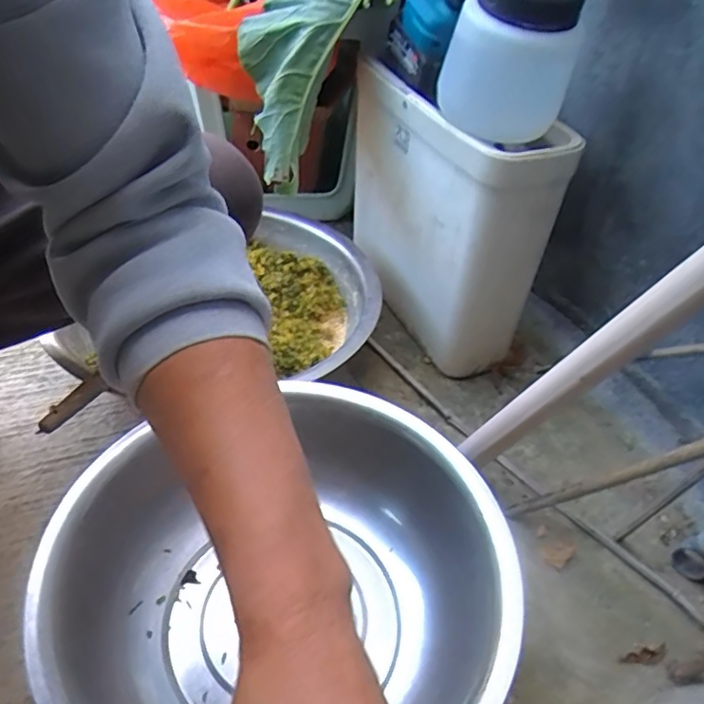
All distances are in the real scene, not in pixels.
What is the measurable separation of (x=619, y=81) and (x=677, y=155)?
12.5 cm

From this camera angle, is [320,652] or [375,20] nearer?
[320,652]

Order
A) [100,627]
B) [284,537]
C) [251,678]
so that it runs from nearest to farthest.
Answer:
[251,678] < [284,537] < [100,627]

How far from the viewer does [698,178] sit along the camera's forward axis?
1.878ft

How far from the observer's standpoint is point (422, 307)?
2.482 feet

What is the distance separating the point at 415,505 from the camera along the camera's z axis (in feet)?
1.767

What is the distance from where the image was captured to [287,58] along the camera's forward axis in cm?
65.6

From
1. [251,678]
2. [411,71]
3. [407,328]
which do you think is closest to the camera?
[251,678]

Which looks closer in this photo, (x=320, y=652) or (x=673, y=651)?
(x=320, y=652)

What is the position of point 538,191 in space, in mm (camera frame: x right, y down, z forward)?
(200, -173, 622)

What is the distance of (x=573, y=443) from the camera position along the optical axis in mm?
694

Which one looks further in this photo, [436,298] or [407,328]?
[407,328]

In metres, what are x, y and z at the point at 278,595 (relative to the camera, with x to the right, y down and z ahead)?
(-0.028, 0.093, 0.221)

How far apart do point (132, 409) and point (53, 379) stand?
0.395ft

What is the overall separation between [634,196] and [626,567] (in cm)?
39.8

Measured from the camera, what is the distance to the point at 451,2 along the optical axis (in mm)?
629

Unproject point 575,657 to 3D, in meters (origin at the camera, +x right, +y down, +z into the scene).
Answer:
(0.196, 0.268, 0.509)

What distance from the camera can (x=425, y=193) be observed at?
682 millimetres

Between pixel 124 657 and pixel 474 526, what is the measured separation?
30.0cm

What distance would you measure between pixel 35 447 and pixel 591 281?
0.685 m

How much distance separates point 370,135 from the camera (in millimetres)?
775

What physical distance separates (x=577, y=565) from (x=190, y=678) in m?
0.381

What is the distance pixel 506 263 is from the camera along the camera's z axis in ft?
2.228
